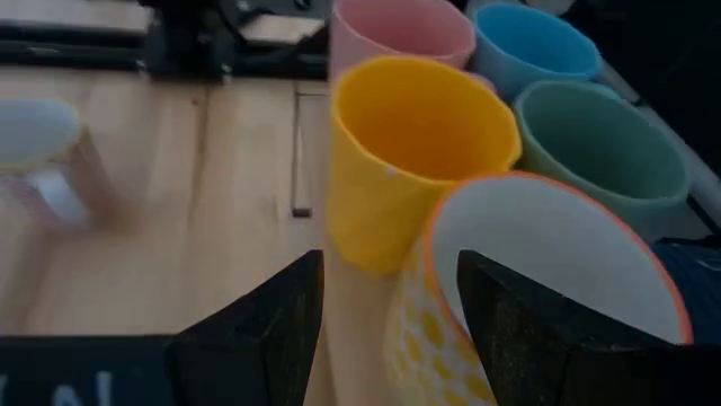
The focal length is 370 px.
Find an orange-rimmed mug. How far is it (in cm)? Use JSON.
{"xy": [53, 179], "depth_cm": 28.3}
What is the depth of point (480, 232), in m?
0.148
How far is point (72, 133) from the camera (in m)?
0.302
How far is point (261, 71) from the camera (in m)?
0.548
